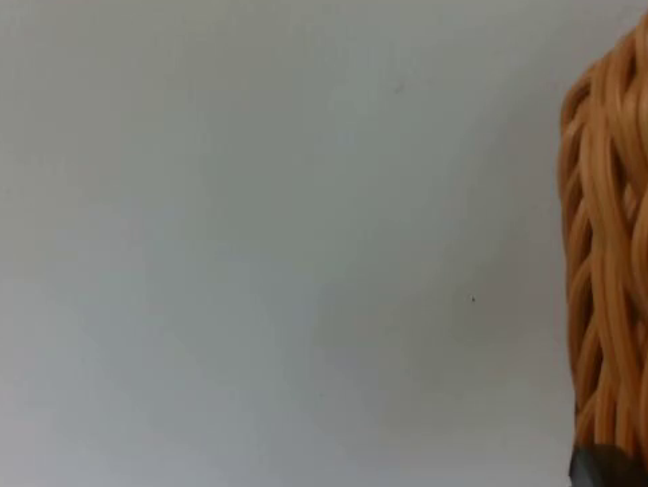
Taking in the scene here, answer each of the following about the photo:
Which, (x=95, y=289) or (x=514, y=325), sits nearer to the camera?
(x=95, y=289)

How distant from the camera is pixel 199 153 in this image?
25.5 cm

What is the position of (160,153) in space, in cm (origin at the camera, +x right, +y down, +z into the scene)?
(-4.9, -2.7, 25.0)

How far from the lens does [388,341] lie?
0.28 m

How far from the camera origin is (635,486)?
0.12m

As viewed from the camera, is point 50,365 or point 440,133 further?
point 440,133

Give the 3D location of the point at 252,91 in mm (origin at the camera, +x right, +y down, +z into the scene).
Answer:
(-23, -48, 265)

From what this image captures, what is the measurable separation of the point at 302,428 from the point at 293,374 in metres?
0.02

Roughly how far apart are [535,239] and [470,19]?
85 mm

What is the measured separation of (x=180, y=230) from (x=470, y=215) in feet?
0.35

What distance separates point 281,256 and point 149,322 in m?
0.05

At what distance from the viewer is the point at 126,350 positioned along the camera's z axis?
24.1 cm

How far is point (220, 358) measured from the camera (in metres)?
0.25

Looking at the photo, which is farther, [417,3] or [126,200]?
[417,3]

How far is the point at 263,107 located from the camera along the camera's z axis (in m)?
0.27

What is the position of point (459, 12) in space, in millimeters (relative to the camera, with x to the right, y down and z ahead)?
(49, -84, 303)

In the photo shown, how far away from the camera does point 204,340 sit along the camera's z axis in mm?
251

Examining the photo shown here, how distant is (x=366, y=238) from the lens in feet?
0.91

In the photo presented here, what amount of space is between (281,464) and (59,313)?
0.08m

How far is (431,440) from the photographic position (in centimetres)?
28.3

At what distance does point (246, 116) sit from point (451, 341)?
0.11 m
